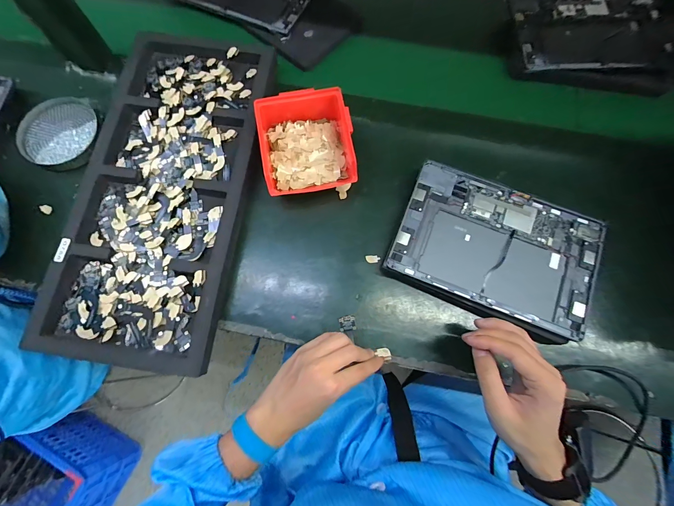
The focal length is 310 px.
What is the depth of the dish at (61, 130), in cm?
47.3
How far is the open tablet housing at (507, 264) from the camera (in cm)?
41.5
